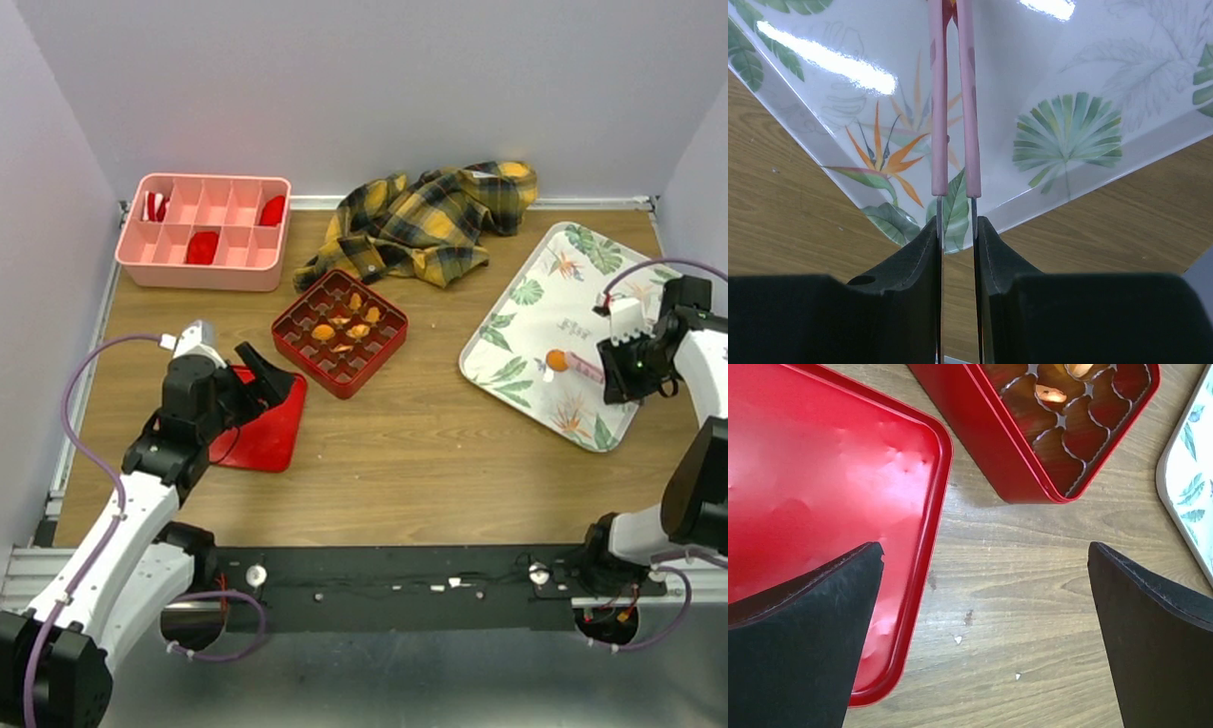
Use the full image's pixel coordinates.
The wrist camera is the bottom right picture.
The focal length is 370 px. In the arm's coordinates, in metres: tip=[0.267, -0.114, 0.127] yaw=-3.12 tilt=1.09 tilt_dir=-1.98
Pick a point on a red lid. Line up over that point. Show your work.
Red lid: at (786, 480)
Going straight down, the gripper lands at: (879, 542)
Error right in the picture ≈ -0.054 m
Error up in the picture ≈ 0.035 m
Picture right, in the arm's axes = (cos(yaw), sin(yaw)) = (cos(-3.12), sin(-3.12)) = (-1.000, -0.022)
Picture up, in the arm's axes = (-sin(yaw), cos(yaw)) = (0.022, -1.000)
Move = error right × picture right + error up × picture up = -0.054 × (-1.000, -0.022) + 0.035 × (0.022, -1.000) = (0.055, -0.034) m
Target = tip + move = (0.267, -0.114) + (0.055, -0.034) = (0.322, -0.148) m
Distance to move = √(0.055² + (-0.034)²) = 0.065 m
Already lined up (within 0.02 m)? 0.065 ≥ 0.02, so no
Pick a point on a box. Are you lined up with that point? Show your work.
Box: at (977, 423)
Going straight down, the gripper lands at: (879, 542)
Error right in the picture ≈ 0.053 m
Error up in the picture ≈ 0.078 m
Picture right, in the arm's axes = (cos(yaw), sin(yaw)) = (cos(-3.12), sin(-3.12)) = (-1.000, -0.022)
Picture up, in the arm's axes = (-sin(yaw), cos(yaw)) = (0.022, -1.000)
Move = error right × picture right + error up × picture up = 0.053 × (-1.000, -0.022) + 0.078 × (0.022, -1.000) = (-0.051, -0.079) m
Target = tip + move = (0.267, -0.114) + (-0.051, -0.079) = (0.216, -0.193) m
Distance to move = √((-0.051)² + (-0.079)²) = 0.094 m
Lined up (within 0.02 m)? 0.094 ≥ 0.02, so no
